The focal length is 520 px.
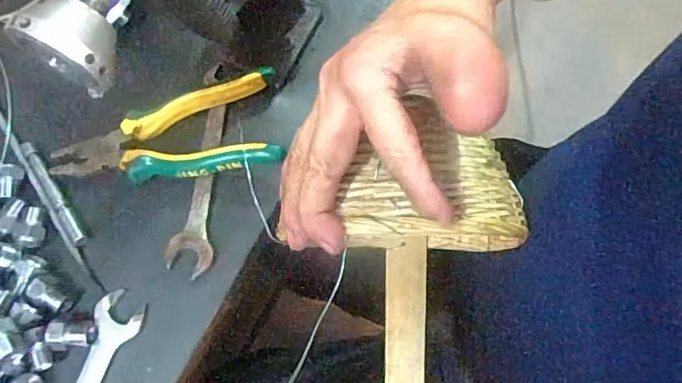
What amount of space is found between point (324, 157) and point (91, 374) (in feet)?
0.86

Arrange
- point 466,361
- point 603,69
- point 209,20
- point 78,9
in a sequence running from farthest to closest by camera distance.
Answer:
point 603,69, point 209,20, point 466,361, point 78,9

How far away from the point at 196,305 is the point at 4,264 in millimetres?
151

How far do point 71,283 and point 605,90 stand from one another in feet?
4.00

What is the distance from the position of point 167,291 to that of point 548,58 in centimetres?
110.0

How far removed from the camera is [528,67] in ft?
4.04

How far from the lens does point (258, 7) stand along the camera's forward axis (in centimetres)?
43.7

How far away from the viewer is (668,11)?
44.67 inches

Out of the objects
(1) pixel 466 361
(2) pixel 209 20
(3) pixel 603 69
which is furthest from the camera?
(3) pixel 603 69

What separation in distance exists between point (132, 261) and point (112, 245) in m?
0.02

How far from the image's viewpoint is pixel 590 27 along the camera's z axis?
1.18m

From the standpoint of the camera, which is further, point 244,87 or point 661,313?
point 244,87

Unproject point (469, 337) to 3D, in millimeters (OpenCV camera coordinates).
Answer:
(95, 108, 384)

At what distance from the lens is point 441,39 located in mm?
222

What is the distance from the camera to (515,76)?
123.9cm

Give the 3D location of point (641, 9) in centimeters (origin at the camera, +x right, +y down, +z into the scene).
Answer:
(65.9, -39.9, 114.1)

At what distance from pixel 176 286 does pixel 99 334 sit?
0.211ft

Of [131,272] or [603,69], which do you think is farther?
[603,69]

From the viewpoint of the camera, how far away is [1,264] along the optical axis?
1.296ft

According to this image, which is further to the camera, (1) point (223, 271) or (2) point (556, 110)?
(2) point (556, 110)

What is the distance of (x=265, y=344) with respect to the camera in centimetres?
38.5

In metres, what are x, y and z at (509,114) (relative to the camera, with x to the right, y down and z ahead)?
(0.411, -0.189, 1.266)

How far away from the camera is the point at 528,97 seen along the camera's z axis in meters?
1.25
